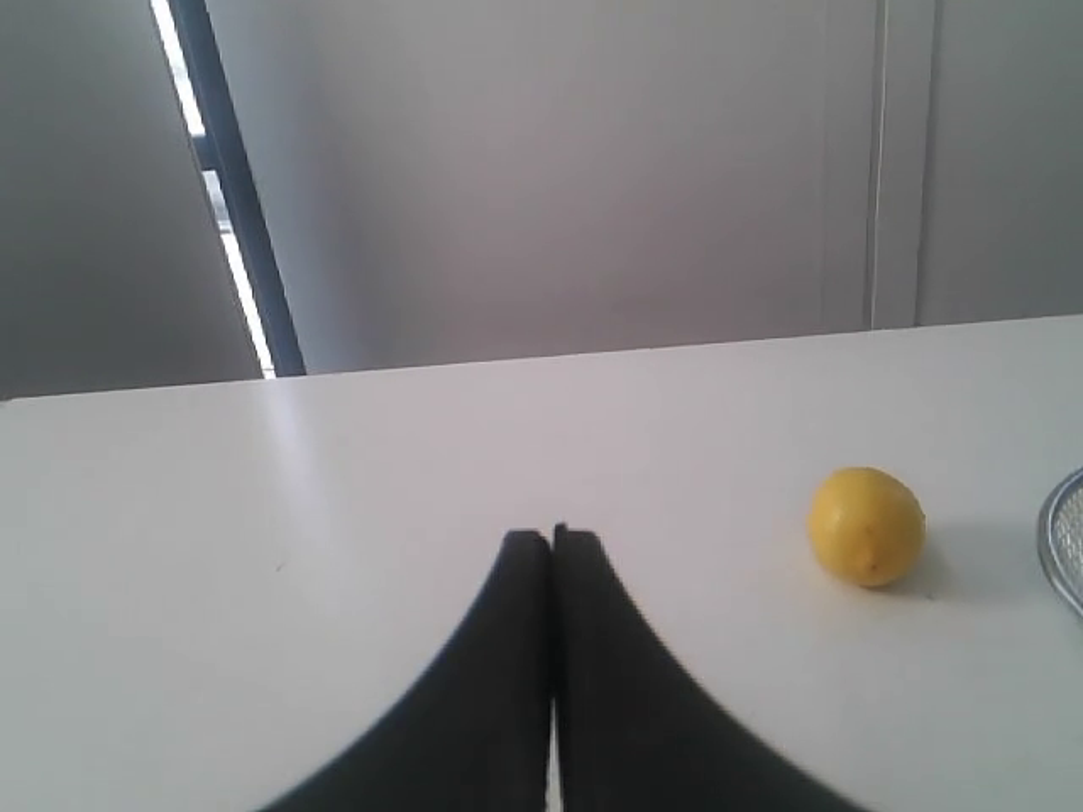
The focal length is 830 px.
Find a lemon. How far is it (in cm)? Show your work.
Pixel: (867, 526)
Endpoints: (867, 467), (867, 587)
Size in pixels = 587 − 467 = 120 px
Physical size ≈ 5.9 cm
Depth = focal length × physical size / size in pixels = 830 × 5.9 / 120 = 40.8 cm
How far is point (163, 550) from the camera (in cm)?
54.1
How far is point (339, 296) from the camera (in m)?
1.037
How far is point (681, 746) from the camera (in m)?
0.068
